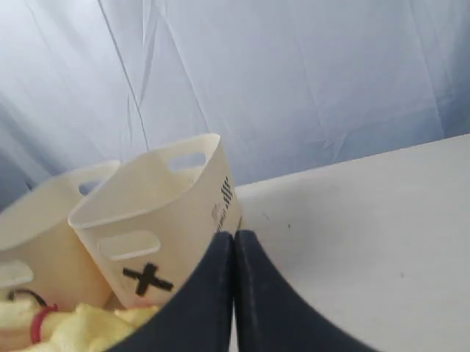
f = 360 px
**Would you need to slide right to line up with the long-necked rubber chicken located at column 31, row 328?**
no

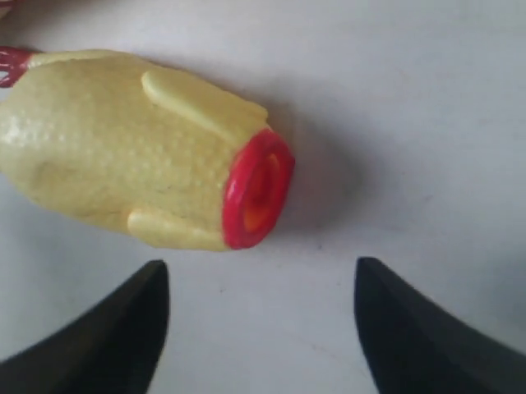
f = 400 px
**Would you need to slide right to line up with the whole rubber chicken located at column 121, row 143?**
no

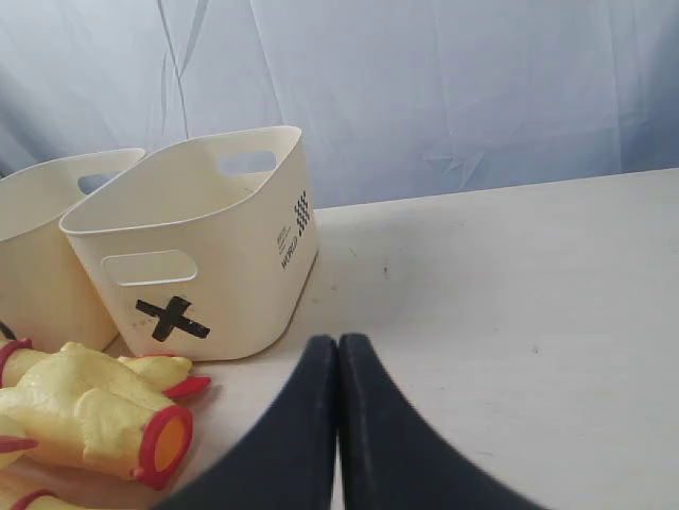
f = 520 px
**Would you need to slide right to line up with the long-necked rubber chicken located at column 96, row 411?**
no

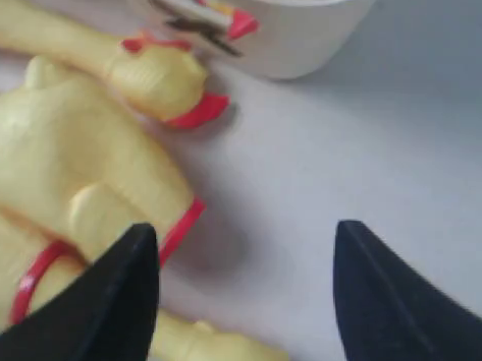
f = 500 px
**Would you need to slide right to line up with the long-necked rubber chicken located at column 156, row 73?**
no

